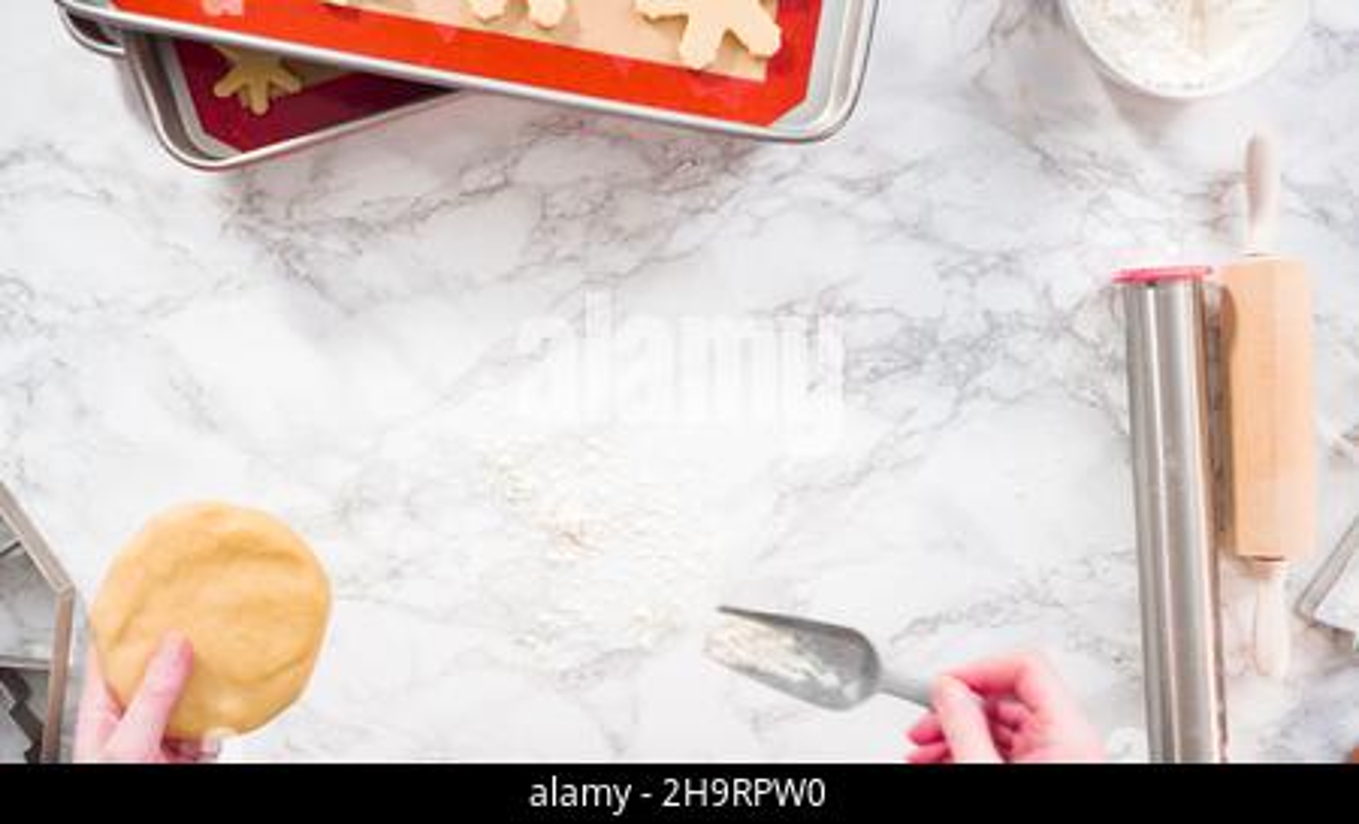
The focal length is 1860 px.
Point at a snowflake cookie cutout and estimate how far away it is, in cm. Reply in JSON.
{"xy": [255, 79], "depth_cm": 92.3}
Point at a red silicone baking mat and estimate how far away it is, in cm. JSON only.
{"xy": [291, 107], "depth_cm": 93.5}
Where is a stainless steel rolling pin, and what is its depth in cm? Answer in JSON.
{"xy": [1173, 511], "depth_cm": 94.8}
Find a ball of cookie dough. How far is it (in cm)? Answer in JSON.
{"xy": [218, 614], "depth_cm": 95.9}
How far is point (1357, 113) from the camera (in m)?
0.975
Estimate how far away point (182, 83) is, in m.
0.928
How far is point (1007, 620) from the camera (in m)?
0.988
